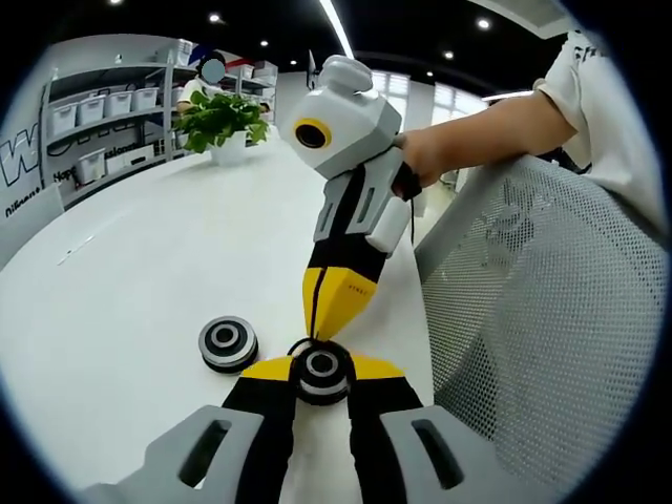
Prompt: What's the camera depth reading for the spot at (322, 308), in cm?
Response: The spot at (322, 308) sits about 13.1 centimeters away.

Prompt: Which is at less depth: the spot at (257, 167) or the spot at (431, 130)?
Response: Looks like the spot at (431, 130).

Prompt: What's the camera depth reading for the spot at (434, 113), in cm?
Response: 435.8 centimeters, roughly.

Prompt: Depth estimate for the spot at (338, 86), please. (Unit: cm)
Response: Looks like 11.8 centimeters.

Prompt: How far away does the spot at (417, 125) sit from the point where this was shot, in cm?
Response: Depth: 459.7 centimeters.

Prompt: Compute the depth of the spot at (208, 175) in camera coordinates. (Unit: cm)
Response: 57.6 centimeters.

